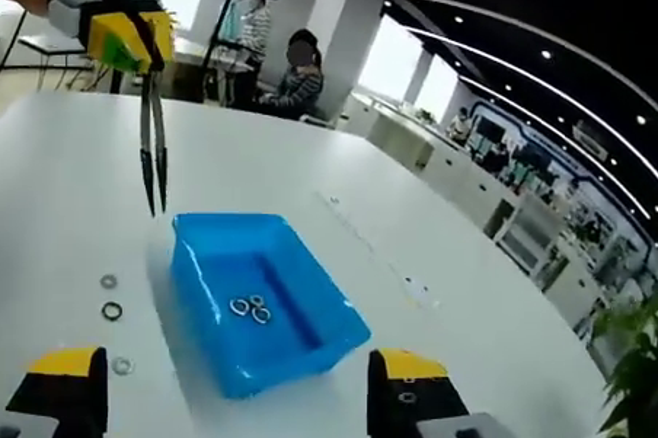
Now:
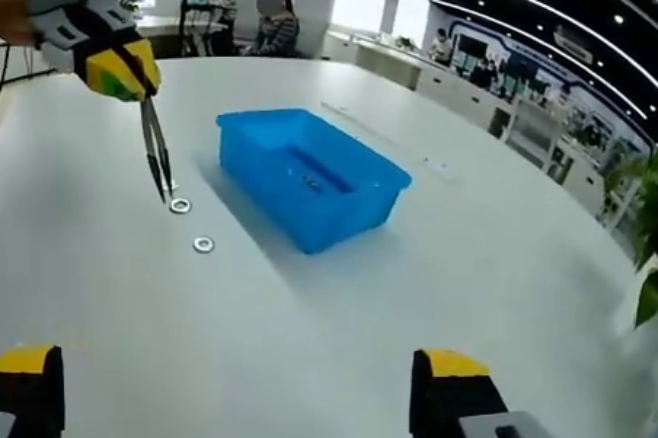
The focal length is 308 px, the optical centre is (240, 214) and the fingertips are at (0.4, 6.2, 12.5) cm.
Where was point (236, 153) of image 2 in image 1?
[185, 264]
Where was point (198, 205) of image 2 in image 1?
[130, 315]
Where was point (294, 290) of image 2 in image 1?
out of view
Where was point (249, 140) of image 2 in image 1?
[199, 257]
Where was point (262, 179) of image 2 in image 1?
[202, 305]
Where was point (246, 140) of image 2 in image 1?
[196, 256]
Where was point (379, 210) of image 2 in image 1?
[322, 364]
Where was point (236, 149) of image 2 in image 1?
[186, 259]
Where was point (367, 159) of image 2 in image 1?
[329, 296]
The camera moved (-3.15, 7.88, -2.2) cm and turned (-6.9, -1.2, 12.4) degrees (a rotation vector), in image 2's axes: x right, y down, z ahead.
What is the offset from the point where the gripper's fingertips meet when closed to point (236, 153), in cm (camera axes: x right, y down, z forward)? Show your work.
Match in image 1: (185, 264)
Lens distortion: small
Corrected for the turn = (185, 264) rotated by (6.9, 1.2, -12.4) degrees = (200, 236)
Shift in y = 236 - 153 = 83 px
Pixels from centre = 236 - 214 = 22 px
Depth = (focal length * move down - pixels from centre * move ahead) / shift = (308 * 7.88 - 22 * (-2.2)) / 83 = (2427.04 - (-48.4)) / 83 = 2475.44 / 83 = 29.8 cm
Right of the camera = (x - centre x) * depth / focal length = (236 - 240) * 29.8 / 308 = -0.4 cm
Down from the camera = (y - centre y) * depth / focal length = (153 - 214) * 29.8 / 308 = -5.9 cm
Offset = (right, down, depth) - fingertips = (-0.4, -5.9, 29.8) - (0.4, 6.2, 12.5) = (-0.8, -12.1, 17.3) cm
Between the fingers? no
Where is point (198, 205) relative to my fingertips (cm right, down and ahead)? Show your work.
Match in image 1: (130, 315)
Lens distortion: too large to triangulate
Estimated depth ≈ 26.9 cm
Right of the camera = (x - centre x) * depth / focal length = (198 - 240) * 26.9 / 308 = -3.7 cm
Down from the camera = (y - centre y) * depth / focal length = (205 - 214) * 26.9 / 308 = -0.8 cm
Offset = (right, down, depth) - fingertips = (-3.7, -0.8, 26.9) - (0.4, 6.2, 12.5) = (-4.1, -7.0, 14.4) cm
Between the fingers? no
